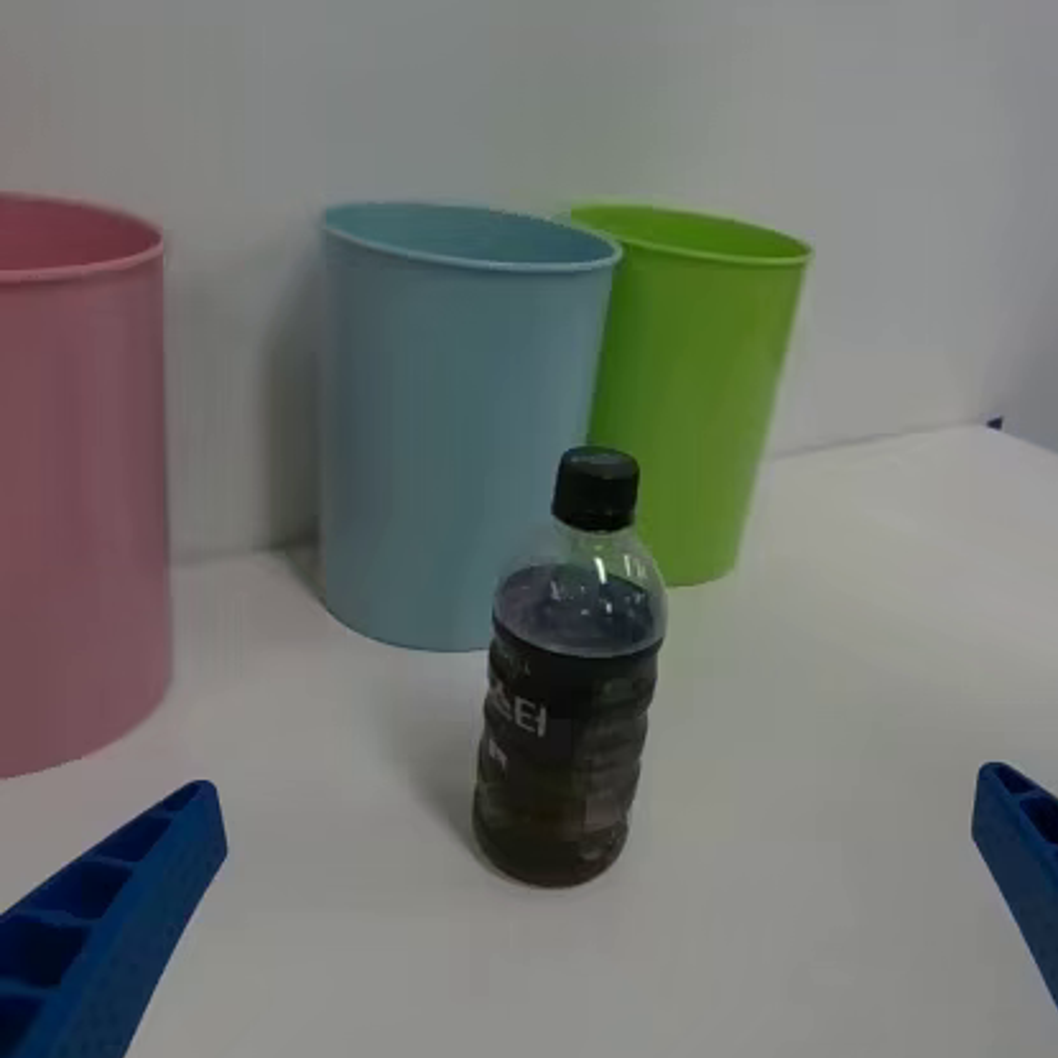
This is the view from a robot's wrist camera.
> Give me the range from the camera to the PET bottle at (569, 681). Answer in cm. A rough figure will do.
37 cm
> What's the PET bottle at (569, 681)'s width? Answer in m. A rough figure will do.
0.07 m
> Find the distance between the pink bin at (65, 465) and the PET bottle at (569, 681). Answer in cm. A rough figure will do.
22 cm
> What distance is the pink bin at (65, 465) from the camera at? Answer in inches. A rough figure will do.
16 in
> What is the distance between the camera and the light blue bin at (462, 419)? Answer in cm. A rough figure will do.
50 cm
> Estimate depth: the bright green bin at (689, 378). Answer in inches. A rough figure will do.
24 in
